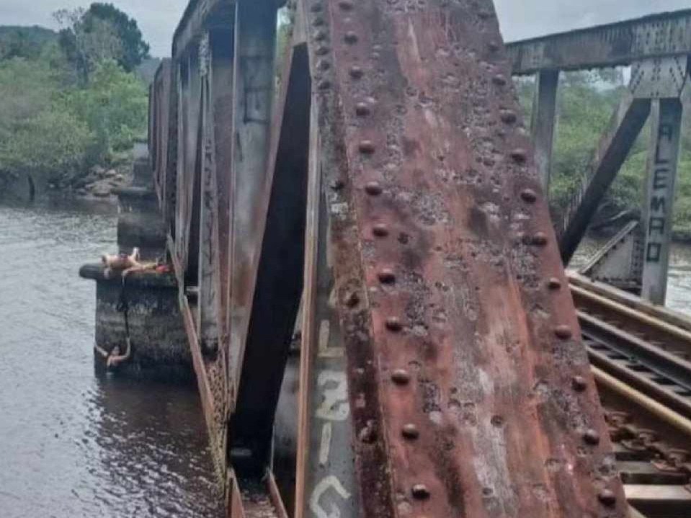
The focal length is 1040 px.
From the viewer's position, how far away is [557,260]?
1.87 metres

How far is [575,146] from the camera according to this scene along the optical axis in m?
38.7

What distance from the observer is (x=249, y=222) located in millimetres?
4855

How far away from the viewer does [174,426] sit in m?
13.7

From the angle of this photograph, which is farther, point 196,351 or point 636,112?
point 196,351

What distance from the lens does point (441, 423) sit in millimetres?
1608

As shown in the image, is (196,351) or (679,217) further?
(679,217)

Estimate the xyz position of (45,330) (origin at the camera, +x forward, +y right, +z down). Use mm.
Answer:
(18861, -5480, 1301)

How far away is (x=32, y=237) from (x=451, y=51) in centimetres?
3014

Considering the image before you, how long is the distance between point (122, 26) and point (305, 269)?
8045cm

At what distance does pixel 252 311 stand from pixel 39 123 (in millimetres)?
49406

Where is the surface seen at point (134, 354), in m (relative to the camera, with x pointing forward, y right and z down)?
(15.41, -3.14, 1.42)

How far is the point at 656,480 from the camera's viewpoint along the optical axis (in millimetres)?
4760

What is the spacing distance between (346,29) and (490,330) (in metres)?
0.67

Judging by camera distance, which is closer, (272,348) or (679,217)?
(272,348)

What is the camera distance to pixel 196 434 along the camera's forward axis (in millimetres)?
13452

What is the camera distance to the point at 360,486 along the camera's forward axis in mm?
1590

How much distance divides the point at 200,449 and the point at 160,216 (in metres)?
7.75

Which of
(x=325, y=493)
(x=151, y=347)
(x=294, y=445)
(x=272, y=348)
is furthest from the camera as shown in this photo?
(x=151, y=347)

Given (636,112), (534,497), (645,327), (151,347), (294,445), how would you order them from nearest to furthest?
(534,497) < (294,445) < (636,112) < (645,327) < (151,347)

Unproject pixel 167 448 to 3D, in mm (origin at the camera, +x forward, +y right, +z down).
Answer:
(12934, -2217, 2362)

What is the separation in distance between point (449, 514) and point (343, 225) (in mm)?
540

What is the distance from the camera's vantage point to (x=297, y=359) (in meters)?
4.48
